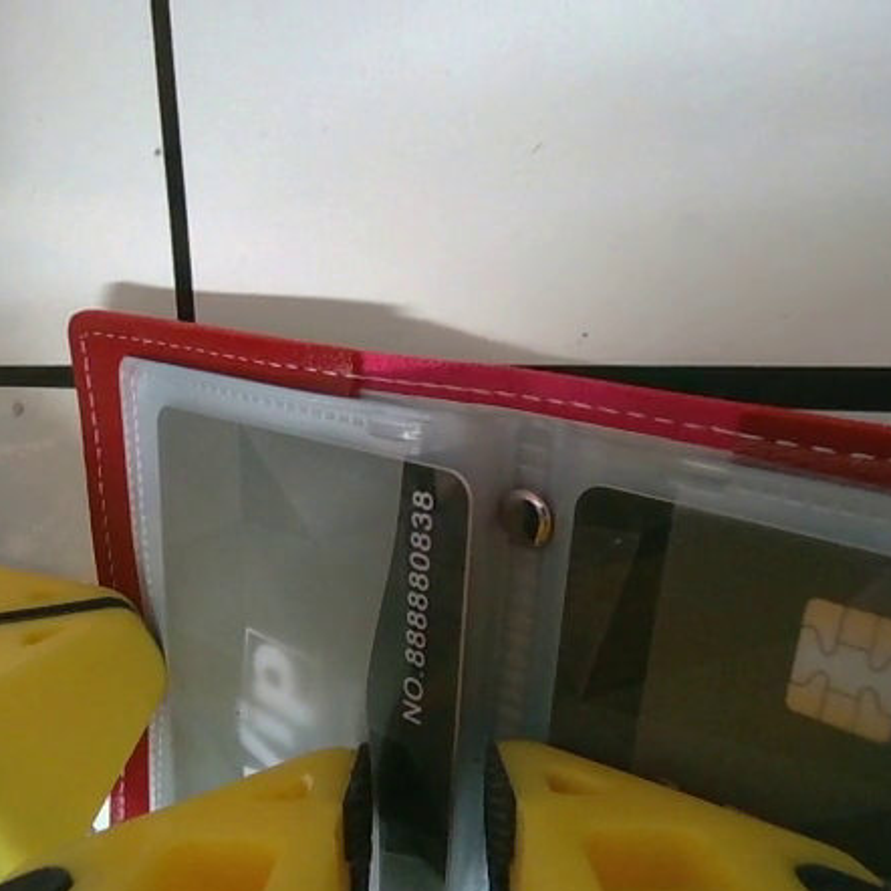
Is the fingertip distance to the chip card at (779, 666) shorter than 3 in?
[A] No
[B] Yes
[B]
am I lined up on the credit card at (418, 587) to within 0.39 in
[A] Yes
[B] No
[B]
